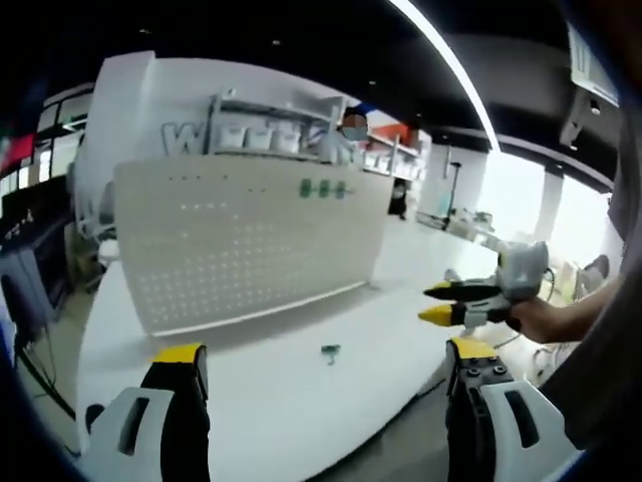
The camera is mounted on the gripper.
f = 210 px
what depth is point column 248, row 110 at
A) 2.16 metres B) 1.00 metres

A) 2.16 metres

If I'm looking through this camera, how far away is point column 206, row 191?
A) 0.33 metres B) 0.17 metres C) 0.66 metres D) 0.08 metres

A) 0.33 metres

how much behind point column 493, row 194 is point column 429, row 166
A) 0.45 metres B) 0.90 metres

B) 0.90 metres

